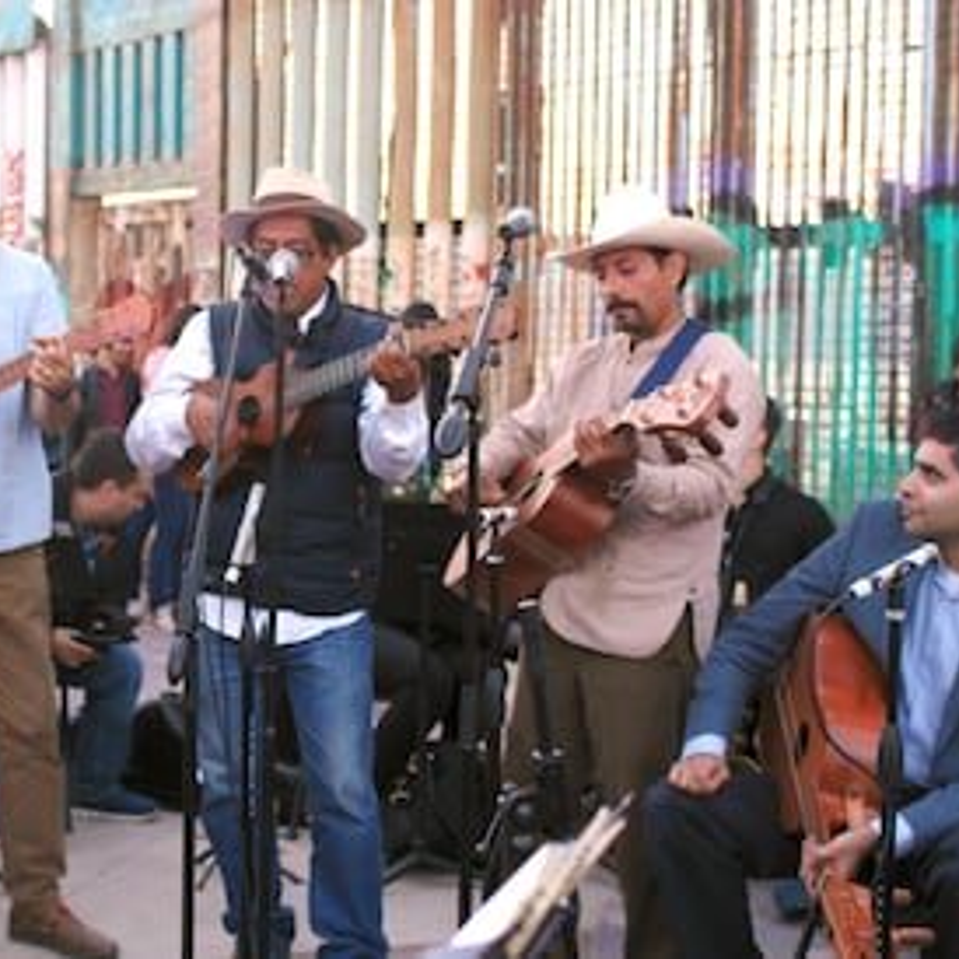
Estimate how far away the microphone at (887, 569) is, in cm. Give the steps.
Opposite edges: (848, 596), (937, 547)
True size across the view ~ 20.0 cm
Size in pixels = sqrt((937 - 848)**2 + (596 - 547)**2) = 102 px
Focal length ~ 2110 px
Depth = focal length * true size / size in pixels = 2110 * 20.0 / 102 = 413.7 cm
